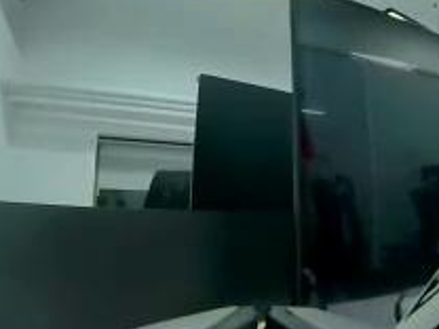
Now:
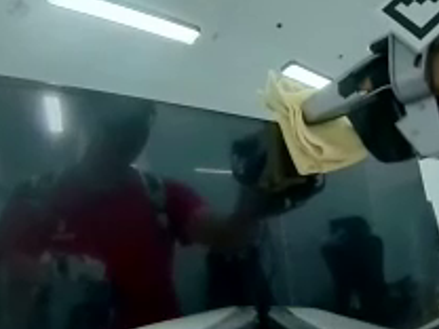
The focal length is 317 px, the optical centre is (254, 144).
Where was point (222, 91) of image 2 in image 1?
hidden
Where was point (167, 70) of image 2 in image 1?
[262, 16]
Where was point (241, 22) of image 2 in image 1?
out of view
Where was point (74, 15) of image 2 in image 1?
out of view
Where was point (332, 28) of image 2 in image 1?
out of view
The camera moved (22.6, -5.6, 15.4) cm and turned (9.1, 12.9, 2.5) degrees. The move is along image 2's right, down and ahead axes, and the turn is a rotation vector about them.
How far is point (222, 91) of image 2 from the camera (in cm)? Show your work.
Match in image 1: hidden, so can't triangulate
Estimated depth: about 417.7 cm
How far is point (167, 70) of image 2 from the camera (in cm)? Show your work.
Match in image 1: (262, 16)
Lens distortion: too large to triangulate
Estimated depth: about 365.6 cm
